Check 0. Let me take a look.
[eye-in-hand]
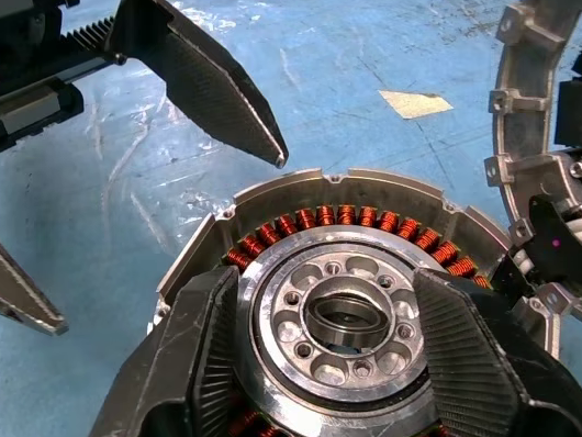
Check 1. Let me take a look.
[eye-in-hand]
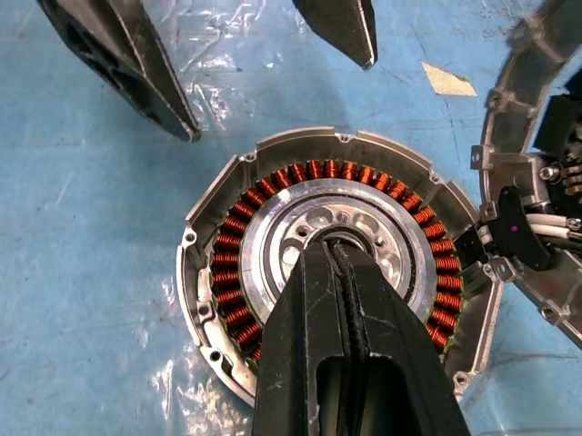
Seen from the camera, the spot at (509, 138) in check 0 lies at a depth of 4 inches.
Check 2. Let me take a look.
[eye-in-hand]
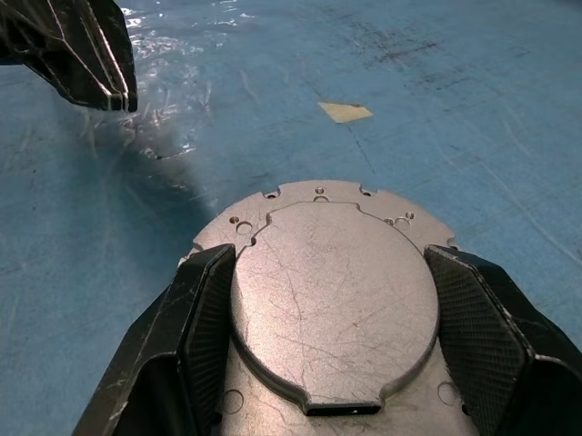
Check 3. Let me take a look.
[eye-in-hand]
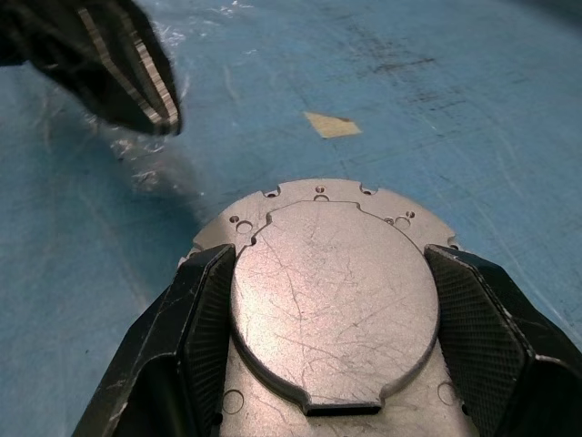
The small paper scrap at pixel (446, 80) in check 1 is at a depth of 7 inches.
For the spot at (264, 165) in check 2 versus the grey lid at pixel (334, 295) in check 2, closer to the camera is the grey lid at pixel (334, 295) in check 2.
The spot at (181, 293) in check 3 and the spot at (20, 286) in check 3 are 4 inches apart.
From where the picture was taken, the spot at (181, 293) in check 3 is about 3 inches away.
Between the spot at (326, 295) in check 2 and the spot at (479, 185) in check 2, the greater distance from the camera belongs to the spot at (479, 185) in check 2.
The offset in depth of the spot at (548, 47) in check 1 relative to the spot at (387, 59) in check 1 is -4 inches.
